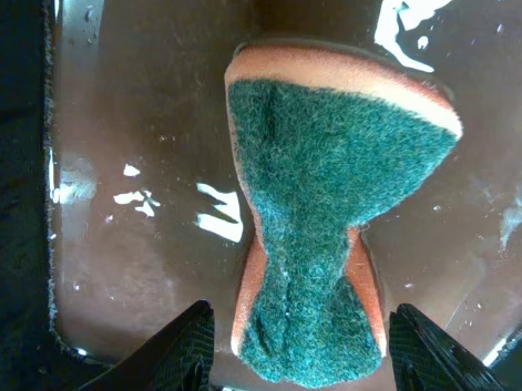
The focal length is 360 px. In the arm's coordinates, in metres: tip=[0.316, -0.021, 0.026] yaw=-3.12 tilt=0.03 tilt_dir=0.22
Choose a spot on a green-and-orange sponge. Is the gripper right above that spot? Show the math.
Green-and-orange sponge: at (325, 214)
Spot straight below the gripper: (300, 306)
Error right in the picture ≈ 0.006 m
Error up in the picture ≈ 0.028 m
Picture right, in the arm's axes = (cos(yaw), sin(yaw)) = (cos(-3.12), sin(-3.12)) = (-1.000, -0.022)
Picture up, in the arm's axes = (-sin(yaw), cos(yaw)) = (0.022, -1.000)
Move = error right × picture right + error up × picture up = 0.006 × (-1.000, -0.022) + 0.028 × (0.022, -1.000) = (-0.005, -0.028) m
New position = tip + move = (0.316, -0.021) + (-0.005, -0.028) = (0.311, -0.049) m
Length of the move = √((-0.005)² + (-0.028)²) = 0.028 m
Lined up (within 0.02 m)? 0.028 ≥ 0.02, so no
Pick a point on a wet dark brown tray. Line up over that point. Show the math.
Wet dark brown tray: at (137, 258)
Spot straight below the gripper: (300, 306)
Error right in the picture ≈ -0.058 m
Error up in the picture ≈ -0.005 m (as if seen from straight overhead; perspective puts the point's pixel above the landing spot)
Picture right, in the arm's axes = (cos(yaw), sin(yaw)) = (cos(-3.12), sin(-3.12)) = (-1.000, -0.022)
Picture up, in the arm's axes = (-sin(yaw), cos(yaw)) = (0.022, -1.000)
Move = error right × picture right + error up × picture up = -0.058 × (-1.000, -0.022) + (-0.005) × (0.022, -1.000) = (0.058, 0.006) m
New position = tip + move = (0.316, -0.021) + (0.058, 0.006) = (0.374, -0.015) m
Length of the move = √(0.058² + 0.006²) = 0.058 m
Lined up to begin with (within 0.02 m)? 0.058 ≥ 0.02, so no
